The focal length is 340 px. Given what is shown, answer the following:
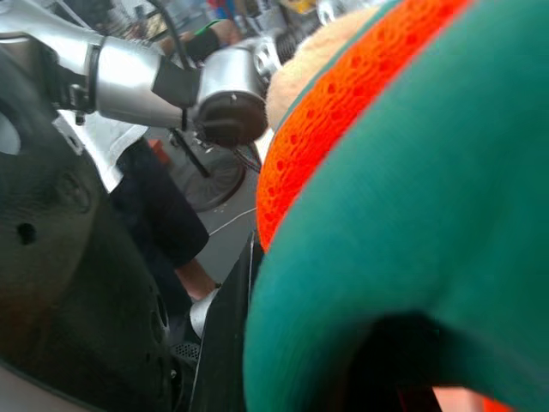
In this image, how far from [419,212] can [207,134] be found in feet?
0.87

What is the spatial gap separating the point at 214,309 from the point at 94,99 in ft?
0.90

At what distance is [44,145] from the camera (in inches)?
6.92

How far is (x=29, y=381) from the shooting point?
0.444ft

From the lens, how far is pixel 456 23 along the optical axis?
48 mm

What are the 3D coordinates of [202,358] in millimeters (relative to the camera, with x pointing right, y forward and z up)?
(-13, 64, -29)

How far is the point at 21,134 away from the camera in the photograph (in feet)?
0.54

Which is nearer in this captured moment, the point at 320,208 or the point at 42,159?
the point at 320,208

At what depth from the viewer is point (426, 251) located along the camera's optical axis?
51 millimetres

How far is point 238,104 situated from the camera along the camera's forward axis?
0.27 meters

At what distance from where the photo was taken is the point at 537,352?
52 mm

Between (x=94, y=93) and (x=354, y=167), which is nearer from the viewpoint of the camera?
(x=354, y=167)

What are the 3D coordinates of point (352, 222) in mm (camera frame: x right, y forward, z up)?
(13, 52, -3)

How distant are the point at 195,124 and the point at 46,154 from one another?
13.6 centimetres

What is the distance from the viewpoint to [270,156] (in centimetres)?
7.3

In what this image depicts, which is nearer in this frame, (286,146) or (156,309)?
(286,146)

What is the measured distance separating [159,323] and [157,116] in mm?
175

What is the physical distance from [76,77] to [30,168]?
145 mm

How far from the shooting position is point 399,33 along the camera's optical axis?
6.2cm

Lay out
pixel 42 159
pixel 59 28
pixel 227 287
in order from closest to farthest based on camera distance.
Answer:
pixel 227 287
pixel 42 159
pixel 59 28

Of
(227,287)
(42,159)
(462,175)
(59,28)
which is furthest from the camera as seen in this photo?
(59,28)

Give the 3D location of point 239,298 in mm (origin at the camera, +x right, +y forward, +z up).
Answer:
(-6, 70, -19)

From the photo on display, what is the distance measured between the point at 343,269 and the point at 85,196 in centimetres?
18.6
